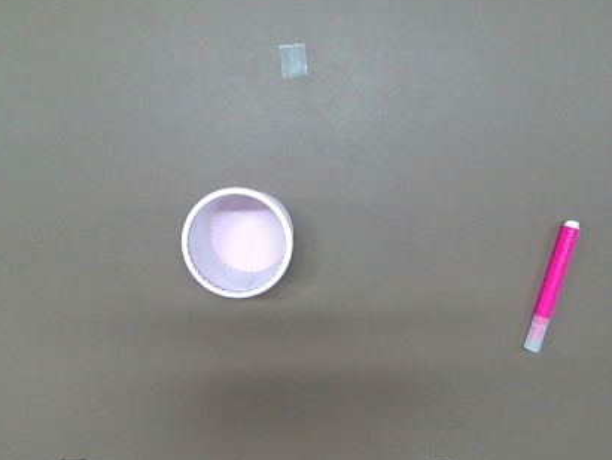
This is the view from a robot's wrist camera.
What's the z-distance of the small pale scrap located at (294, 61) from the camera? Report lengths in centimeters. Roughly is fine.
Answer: around 54 centimeters
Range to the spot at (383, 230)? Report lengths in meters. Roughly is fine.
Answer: around 0.56 meters
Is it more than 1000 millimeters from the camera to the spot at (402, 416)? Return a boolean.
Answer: false
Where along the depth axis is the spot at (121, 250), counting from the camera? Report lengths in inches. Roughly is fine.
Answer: around 22 inches
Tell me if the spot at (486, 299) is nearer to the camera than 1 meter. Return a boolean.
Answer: true
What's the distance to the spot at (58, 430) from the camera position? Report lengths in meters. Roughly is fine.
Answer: around 0.58 meters
